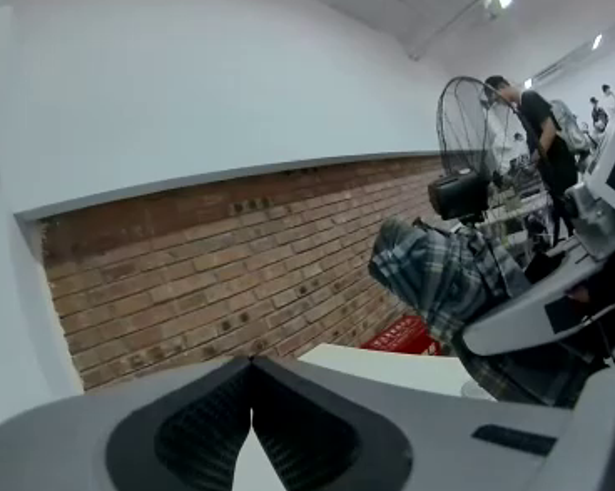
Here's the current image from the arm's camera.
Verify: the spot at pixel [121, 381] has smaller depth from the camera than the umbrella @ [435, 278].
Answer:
no
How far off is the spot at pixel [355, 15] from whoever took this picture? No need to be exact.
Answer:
around 222 cm
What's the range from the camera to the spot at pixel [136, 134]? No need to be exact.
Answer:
around 65 cm
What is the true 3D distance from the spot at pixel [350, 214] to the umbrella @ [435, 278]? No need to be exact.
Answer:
around 125 cm
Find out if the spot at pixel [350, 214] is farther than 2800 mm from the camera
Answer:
no
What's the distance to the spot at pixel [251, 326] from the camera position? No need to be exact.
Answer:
around 91 cm
